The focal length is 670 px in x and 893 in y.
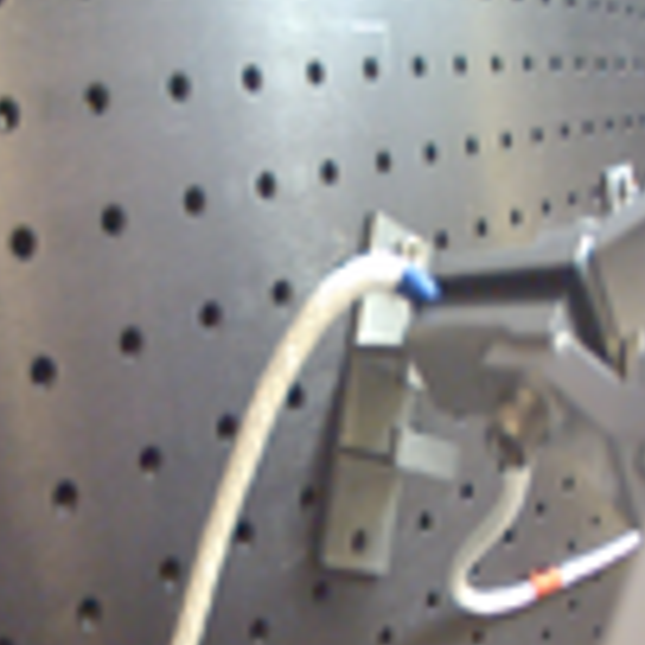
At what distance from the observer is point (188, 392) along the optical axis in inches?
7.14

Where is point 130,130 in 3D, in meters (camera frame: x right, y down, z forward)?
(-0.050, -0.038, 0.170)

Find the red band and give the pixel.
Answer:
(539,590)

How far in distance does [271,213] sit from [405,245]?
4.9 centimetres

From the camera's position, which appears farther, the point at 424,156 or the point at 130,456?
the point at 424,156

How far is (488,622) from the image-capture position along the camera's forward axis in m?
0.27

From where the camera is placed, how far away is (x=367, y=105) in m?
0.22

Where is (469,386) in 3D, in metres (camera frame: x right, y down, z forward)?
(0.028, 0.009, 0.128)

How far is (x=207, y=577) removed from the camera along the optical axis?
0.15 m

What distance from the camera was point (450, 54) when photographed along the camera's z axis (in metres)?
0.25

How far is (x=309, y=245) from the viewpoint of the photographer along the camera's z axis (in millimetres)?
207

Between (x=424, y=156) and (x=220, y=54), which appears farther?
(x=424, y=156)

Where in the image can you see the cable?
(245,456)

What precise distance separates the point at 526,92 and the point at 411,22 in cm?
7.4

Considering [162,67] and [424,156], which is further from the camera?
[424,156]

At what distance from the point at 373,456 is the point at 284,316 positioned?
0.136 ft

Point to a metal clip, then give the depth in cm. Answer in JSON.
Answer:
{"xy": [367, 456], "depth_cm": 20.1}

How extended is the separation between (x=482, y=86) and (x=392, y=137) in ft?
0.19

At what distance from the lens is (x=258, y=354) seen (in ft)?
0.64

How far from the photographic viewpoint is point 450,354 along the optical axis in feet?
0.42
